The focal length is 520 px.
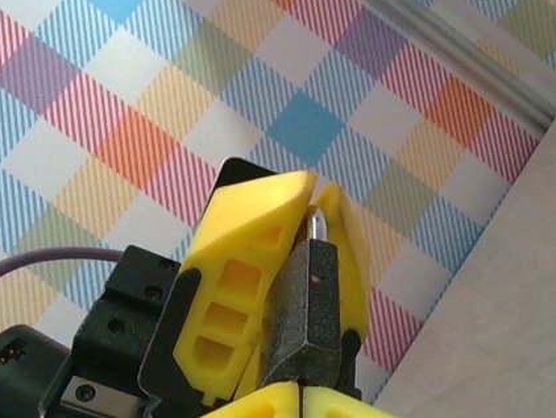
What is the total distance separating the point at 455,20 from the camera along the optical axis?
0.778 m

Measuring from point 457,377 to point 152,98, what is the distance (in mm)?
546

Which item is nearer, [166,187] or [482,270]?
[482,270]

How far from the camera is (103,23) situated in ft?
2.503

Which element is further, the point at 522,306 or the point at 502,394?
the point at 522,306

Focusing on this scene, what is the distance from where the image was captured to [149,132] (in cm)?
74.6

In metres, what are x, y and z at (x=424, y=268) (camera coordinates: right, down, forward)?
(0.218, 0.088, 0.763)

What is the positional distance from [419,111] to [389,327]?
0.333 meters

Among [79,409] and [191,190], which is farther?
[191,190]

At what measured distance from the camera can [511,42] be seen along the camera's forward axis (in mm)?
738

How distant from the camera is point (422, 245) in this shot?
0.767m

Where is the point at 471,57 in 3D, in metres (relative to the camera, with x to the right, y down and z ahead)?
(0.299, -0.234, 0.795)

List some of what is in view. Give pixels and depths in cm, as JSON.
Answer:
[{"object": "small dark padlock", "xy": [302, 305], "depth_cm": 10.2}]

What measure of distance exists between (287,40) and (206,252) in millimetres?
714

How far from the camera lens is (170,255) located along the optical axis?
0.723 m

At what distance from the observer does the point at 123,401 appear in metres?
0.162

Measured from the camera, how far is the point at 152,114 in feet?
2.462

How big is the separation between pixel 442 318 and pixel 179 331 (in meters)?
0.589
